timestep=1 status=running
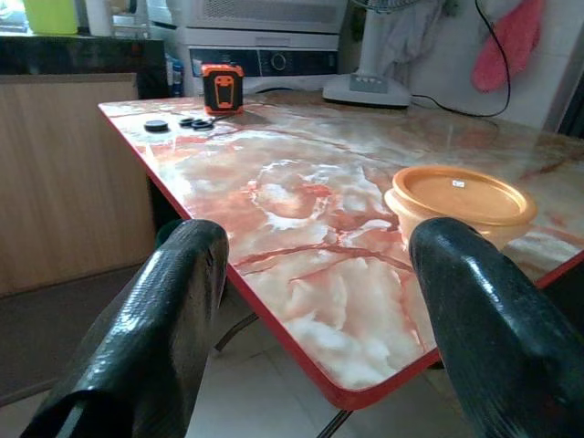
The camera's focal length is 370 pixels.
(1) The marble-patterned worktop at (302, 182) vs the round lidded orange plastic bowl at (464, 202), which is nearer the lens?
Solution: round lidded orange plastic bowl
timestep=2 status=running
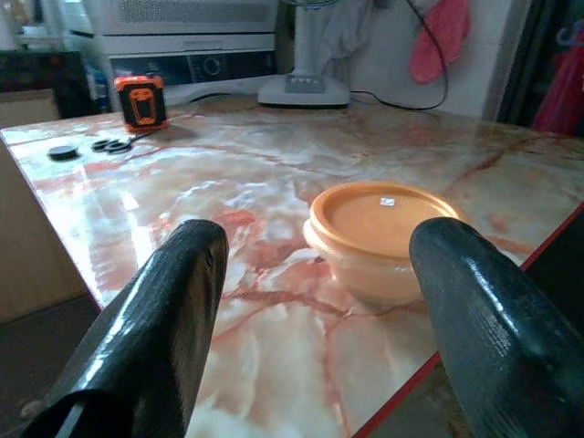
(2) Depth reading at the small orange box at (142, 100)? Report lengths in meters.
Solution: 0.668
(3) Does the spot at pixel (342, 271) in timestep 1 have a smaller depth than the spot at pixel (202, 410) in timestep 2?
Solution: No.
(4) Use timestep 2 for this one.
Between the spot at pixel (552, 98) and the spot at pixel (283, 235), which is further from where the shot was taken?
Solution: spot at pixel (552, 98)
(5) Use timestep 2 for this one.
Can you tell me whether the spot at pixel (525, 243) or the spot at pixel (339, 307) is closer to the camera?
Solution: spot at pixel (339, 307)
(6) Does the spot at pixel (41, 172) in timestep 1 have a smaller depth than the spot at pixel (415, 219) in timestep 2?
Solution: No.
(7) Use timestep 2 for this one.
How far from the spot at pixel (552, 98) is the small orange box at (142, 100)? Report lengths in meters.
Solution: 0.838
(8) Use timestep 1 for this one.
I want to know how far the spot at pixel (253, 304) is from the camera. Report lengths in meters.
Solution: 0.291
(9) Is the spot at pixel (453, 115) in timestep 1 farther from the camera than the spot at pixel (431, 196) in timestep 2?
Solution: Yes.
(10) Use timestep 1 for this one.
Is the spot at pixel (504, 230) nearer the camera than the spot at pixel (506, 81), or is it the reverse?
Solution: spot at pixel (504, 230)
